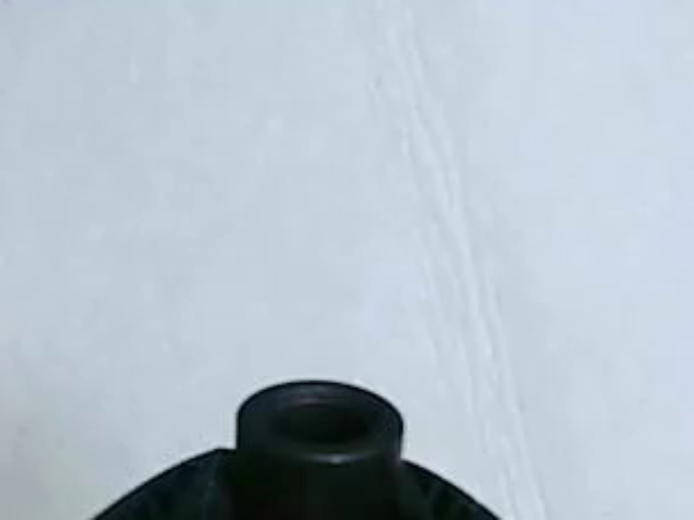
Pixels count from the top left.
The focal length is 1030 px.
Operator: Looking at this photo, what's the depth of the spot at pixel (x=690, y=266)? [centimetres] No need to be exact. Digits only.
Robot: 32
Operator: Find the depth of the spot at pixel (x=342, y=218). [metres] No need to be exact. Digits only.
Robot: 0.34
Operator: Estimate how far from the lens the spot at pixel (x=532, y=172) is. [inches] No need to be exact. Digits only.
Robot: 13
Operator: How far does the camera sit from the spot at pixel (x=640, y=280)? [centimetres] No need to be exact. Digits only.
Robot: 32
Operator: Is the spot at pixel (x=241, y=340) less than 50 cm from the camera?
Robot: yes
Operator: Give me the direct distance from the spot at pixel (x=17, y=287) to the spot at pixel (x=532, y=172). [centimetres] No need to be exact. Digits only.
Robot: 18
